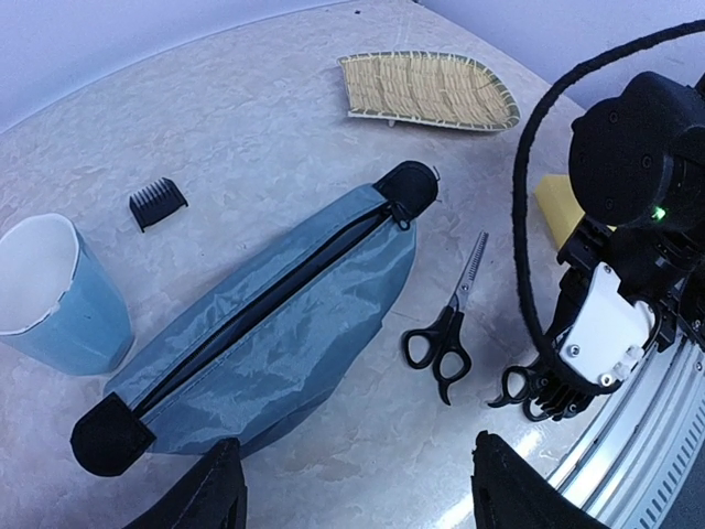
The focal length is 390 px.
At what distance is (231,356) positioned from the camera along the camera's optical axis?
0.592 ft

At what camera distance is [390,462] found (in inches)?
9.52

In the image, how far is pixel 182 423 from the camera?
6.20 inches

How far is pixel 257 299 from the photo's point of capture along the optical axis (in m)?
0.192

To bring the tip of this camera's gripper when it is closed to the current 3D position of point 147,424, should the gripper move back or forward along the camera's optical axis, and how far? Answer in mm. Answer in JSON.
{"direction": "forward", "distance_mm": 52}

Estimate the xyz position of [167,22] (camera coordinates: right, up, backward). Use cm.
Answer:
(-29.3, 38.2, -48.2)

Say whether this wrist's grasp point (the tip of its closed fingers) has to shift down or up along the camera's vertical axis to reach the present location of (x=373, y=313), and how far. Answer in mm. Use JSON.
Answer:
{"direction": "up", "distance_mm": 24}

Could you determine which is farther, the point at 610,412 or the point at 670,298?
the point at 610,412

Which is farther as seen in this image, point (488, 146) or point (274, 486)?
point (488, 146)

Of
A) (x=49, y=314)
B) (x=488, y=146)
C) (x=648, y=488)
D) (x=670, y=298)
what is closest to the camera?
(x=49, y=314)

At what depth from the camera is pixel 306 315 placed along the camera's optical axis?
200 mm

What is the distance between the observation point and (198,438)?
0.160 meters

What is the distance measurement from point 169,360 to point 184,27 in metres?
0.582

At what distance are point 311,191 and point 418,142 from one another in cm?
13.9

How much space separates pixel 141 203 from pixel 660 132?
38.4 centimetres

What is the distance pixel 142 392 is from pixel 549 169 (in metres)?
0.457

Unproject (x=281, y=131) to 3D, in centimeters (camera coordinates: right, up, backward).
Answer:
(-7.8, 14.5, -40.1)

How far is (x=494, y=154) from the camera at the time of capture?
416mm

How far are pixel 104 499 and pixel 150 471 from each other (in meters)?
0.046

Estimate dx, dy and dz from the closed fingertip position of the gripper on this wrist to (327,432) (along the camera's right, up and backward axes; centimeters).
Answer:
(-1.9, -6.4, -15.5)

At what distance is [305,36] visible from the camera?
0.528 meters

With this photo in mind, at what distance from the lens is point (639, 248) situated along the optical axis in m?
0.190

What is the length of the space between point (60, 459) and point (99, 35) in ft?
1.815

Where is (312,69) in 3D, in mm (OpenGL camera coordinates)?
(-56, 261, -476)

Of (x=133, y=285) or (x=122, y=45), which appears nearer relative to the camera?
(x=133, y=285)

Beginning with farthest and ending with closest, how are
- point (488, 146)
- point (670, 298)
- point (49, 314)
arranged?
point (488, 146) > point (670, 298) > point (49, 314)

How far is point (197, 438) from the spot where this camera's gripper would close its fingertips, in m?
0.104
